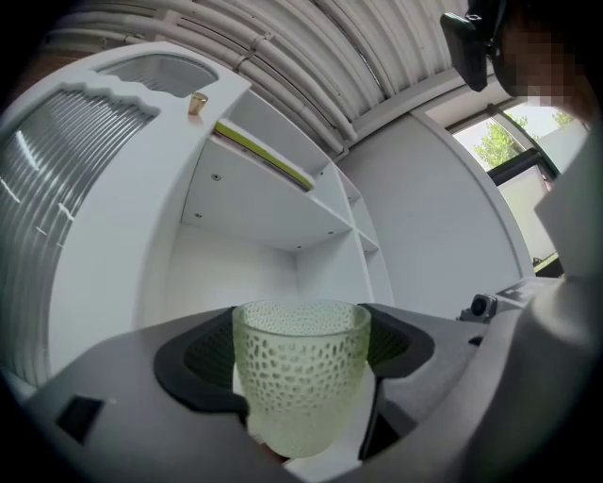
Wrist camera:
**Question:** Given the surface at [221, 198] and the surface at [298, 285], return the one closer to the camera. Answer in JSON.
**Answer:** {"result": "surface at [221, 198]"}

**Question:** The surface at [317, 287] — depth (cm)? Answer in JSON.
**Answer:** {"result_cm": 43.1}

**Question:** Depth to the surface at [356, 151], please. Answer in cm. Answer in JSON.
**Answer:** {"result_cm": 120.4}

